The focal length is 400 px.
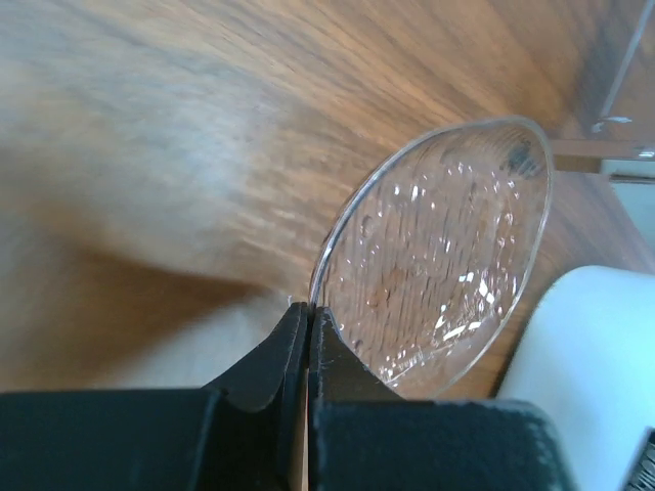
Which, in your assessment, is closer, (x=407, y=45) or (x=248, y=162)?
(x=248, y=162)

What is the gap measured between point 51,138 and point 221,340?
0.086 meters

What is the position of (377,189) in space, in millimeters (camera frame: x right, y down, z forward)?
(18, -25, 171)

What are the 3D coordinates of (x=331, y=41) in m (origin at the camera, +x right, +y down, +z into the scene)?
(-0.001, -0.077, 0.148)

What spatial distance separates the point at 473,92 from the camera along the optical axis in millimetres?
200

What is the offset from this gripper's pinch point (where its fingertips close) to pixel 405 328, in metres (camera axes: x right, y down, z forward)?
(0.043, 0.014, 0.045)

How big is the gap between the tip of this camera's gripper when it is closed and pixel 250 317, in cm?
2.7

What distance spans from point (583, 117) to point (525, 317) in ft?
0.477

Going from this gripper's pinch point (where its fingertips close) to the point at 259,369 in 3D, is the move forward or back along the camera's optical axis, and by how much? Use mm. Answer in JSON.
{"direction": "back", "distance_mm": 62}

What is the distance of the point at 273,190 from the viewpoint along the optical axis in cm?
15.0

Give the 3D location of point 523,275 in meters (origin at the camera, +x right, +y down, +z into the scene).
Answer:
(0.106, 0.015, 0.223)

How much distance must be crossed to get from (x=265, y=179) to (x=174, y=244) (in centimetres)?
4.0

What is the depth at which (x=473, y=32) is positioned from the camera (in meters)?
0.189

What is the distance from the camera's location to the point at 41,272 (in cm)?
11.3

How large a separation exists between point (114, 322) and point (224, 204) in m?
0.053

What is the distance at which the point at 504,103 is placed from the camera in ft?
0.708

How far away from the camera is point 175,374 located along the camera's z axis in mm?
145

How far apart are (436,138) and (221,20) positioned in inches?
4.13

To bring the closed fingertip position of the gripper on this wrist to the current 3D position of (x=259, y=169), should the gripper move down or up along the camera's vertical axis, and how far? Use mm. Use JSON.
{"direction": "up", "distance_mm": 53}

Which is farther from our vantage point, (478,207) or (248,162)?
(478,207)

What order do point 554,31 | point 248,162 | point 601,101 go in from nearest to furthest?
1. point 248,162
2. point 554,31
3. point 601,101

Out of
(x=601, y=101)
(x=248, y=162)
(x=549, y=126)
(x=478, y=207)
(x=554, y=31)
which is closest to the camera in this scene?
(x=248, y=162)

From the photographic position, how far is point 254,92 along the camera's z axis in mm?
136

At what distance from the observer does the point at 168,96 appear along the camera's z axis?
0.121 metres

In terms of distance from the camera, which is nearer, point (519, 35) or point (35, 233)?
point (35, 233)

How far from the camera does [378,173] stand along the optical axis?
173 mm

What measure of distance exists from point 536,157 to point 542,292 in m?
0.135
